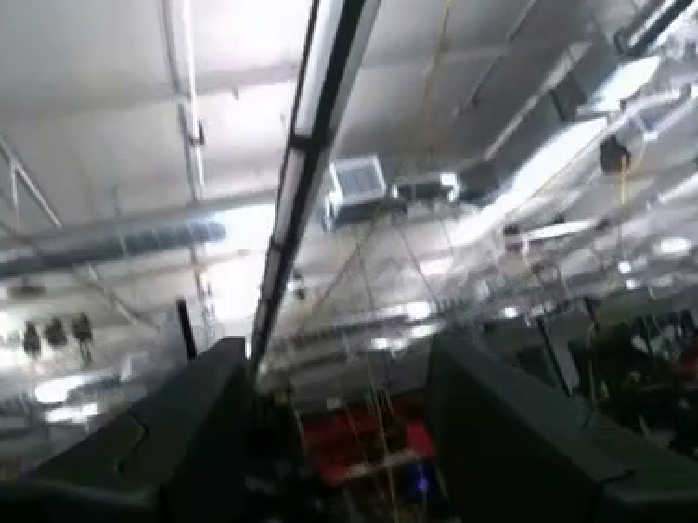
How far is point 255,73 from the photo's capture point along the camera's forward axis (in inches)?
101.10

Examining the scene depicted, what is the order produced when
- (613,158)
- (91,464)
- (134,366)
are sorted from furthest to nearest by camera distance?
(134,366) → (613,158) → (91,464)

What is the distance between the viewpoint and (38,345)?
13.717 ft

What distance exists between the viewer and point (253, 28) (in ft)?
7.65

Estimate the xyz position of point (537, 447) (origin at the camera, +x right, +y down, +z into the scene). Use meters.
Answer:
(0.022, 0.022, 0.074)

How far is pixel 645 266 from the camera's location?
15.969 feet

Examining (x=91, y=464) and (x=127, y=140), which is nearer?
(x=91, y=464)

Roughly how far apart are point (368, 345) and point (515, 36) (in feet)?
7.84

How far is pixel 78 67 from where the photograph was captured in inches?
88.01

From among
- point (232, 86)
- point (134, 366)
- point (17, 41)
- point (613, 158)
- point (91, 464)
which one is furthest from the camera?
point (134, 366)

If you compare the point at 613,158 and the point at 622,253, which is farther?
the point at 622,253

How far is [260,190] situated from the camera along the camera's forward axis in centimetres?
345.0

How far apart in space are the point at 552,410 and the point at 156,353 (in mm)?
4799

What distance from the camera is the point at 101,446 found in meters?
0.06

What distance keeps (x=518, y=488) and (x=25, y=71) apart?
2.56 meters

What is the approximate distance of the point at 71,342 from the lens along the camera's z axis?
4.30 m

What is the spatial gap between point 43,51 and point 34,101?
286 mm

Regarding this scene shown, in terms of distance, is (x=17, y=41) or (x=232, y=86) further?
(x=232, y=86)

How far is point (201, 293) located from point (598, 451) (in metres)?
4.48

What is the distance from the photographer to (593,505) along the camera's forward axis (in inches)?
2.51

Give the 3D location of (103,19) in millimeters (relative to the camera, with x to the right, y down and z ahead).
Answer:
(-889, -875, 2068)

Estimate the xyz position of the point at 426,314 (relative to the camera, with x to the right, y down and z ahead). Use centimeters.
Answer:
(56.3, 39.9, 464.2)

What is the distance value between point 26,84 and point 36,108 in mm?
144
